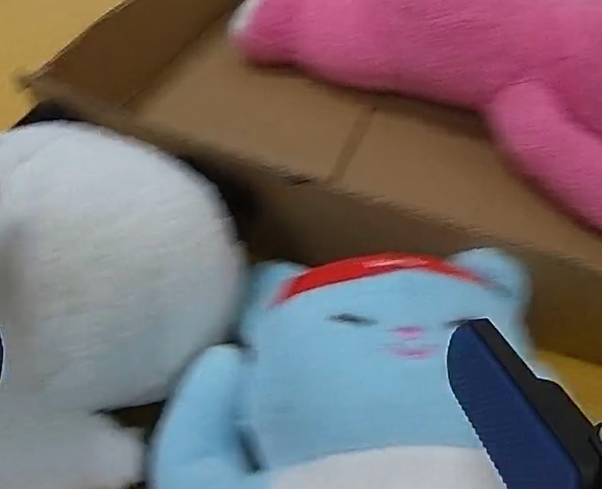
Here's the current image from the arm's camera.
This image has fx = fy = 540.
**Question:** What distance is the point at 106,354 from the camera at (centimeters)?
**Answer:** 18.1 centimeters

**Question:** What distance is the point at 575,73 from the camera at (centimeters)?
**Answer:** 30.7 centimeters

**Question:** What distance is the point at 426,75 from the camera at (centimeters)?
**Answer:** 34.5 centimeters

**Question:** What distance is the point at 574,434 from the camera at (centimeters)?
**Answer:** 7.5 centimeters

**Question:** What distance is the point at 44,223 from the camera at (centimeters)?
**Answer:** 17.3 centimeters

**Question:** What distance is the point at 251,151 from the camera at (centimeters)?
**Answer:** 35.3 centimeters

